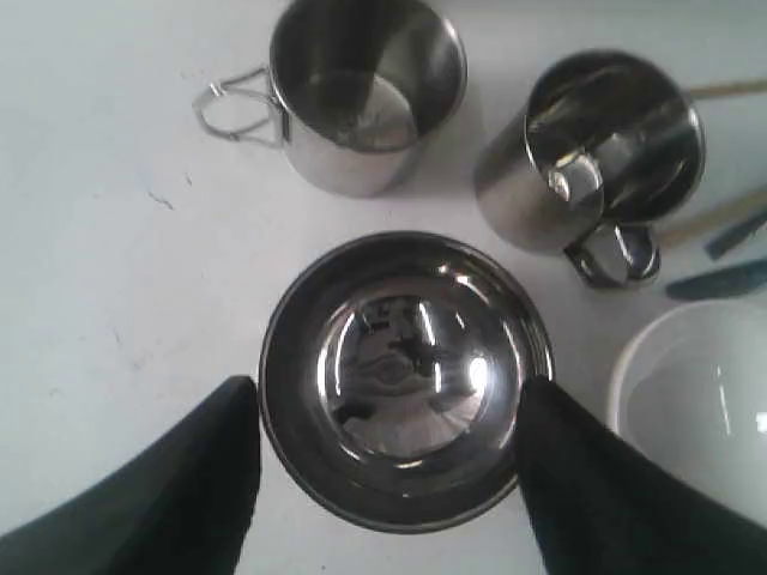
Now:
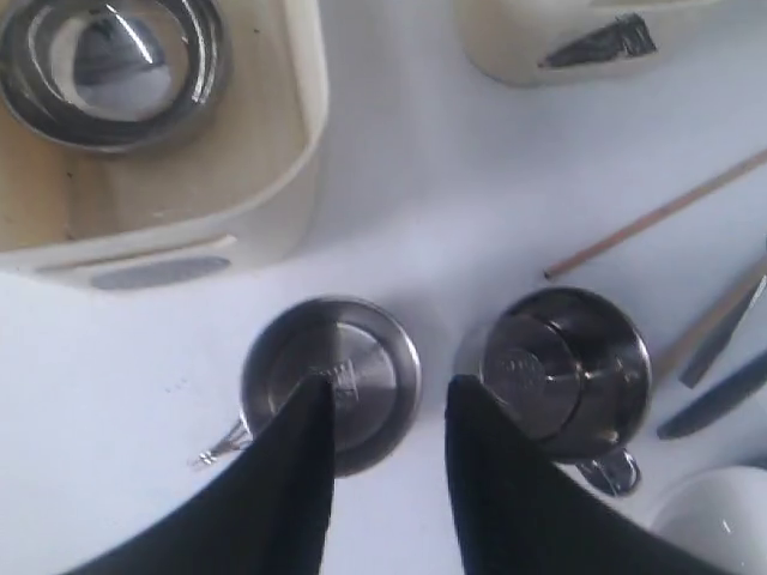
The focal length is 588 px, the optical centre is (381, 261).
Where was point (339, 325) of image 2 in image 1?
[376, 77]
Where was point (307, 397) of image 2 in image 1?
on the gripper
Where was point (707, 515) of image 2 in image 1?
[695, 378]
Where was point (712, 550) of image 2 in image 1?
[690, 412]
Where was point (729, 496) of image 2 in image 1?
[727, 353]
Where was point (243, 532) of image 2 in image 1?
on the gripper
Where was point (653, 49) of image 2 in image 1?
out of view
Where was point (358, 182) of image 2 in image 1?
out of view
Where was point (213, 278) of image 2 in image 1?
out of view
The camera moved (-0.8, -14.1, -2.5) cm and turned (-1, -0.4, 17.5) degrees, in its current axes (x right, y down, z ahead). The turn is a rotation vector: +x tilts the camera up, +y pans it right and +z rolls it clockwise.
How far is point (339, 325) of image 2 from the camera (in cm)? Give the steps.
In image 1: (376, 77)
Lens distortion: small
Without the rotation = (376, 77) rotated by (1, 0.4, -17.5) degrees = (323, 75)
Parallax in y = 75 - 325 = -250 px
Pixels from centre = 75 - 261 = -186 px
Depth = (focal length * move down - pixels from centre * move ahead) / parallax = (588 * (-14.1) - (-186) * (-2.5)) / (-250) = (-8290.8 - 465) / (-250) = -8755.8 / (-250) = 35.0 cm
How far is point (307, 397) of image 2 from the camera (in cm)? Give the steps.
In image 1: it moves with the camera, so can't triangulate
Estimated depth ≈ 10.7 cm
